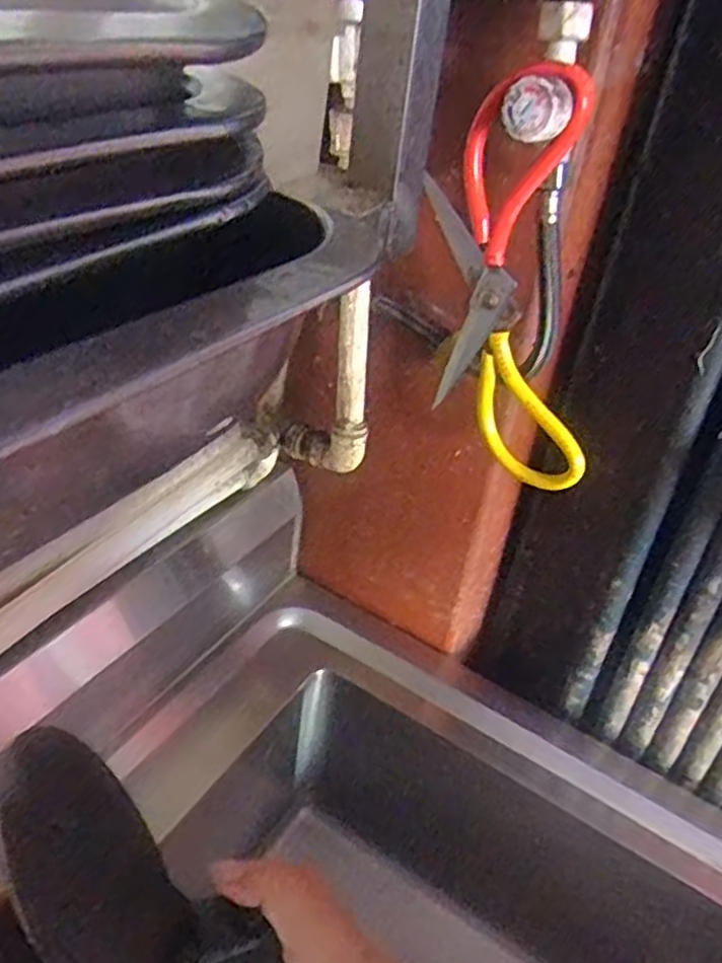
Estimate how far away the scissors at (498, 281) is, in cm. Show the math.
Edge pixels: (531, 64), (520, 484)
True size across the line of sight ≈ 25.1 cm
Size in the image = √((531 - 520)² + (484 - 64)²) = 420 px
Focal length ≈ 750 px
Distance from the camera = focal length × true size / size in the image = 750 × 25.1 / 420 = 44.8 cm
